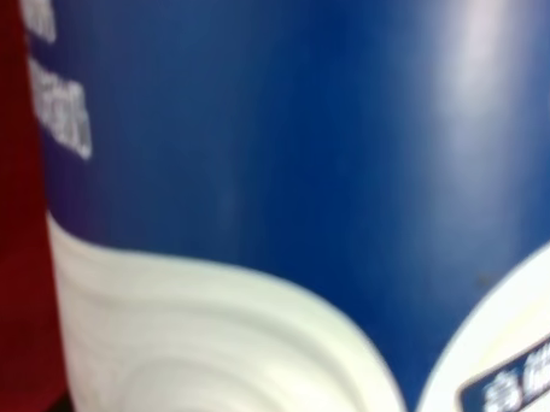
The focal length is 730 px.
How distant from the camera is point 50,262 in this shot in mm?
162

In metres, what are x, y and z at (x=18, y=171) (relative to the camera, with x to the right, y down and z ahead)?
(-0.054, -0.007, 0.156)

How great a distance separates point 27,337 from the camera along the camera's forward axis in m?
0.166

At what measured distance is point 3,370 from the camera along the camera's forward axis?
0.167 m

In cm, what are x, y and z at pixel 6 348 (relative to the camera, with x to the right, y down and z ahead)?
(-6.0, 3.2, 16.6)

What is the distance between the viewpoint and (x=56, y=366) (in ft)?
0.554

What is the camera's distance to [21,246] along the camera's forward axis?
0.527 feet

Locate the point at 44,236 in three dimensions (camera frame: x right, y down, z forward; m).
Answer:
(-0.050, 0.007, 0.161)

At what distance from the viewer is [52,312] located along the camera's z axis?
0.543ft

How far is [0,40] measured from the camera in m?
0.149

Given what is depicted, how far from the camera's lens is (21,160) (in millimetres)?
156

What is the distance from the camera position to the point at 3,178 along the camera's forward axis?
156 mm
